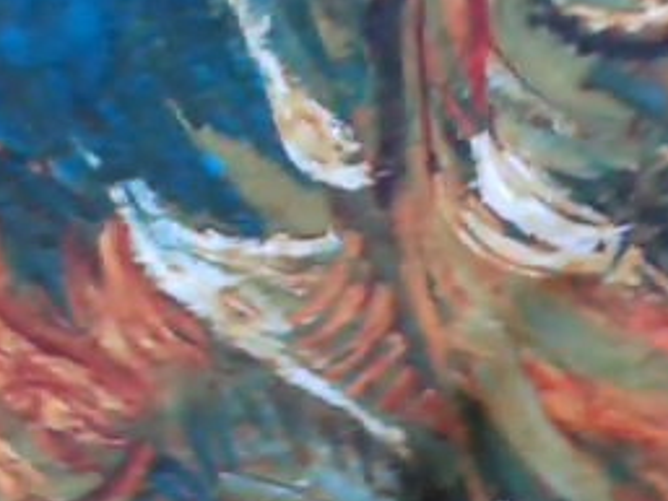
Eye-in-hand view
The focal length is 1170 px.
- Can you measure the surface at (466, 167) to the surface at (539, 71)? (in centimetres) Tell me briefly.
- The distance is about 2.8 centimetres.
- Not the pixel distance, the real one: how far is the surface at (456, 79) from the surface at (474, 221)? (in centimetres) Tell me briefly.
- I'd say 3.4 centimetres.
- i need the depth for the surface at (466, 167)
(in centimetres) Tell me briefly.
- Roughly 27.8 centimetres.
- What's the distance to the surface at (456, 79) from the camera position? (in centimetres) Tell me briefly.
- The depth is 27.7 centimetres.
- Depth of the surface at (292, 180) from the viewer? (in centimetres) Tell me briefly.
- 27.9 centimetres or so.
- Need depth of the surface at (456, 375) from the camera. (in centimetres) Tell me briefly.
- 28.0 centimetres or so.
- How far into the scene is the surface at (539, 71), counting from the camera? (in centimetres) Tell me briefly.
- Roughly 27.7 centimetres.
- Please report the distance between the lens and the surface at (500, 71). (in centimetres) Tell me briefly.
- Maybe 27.7 centimetres.
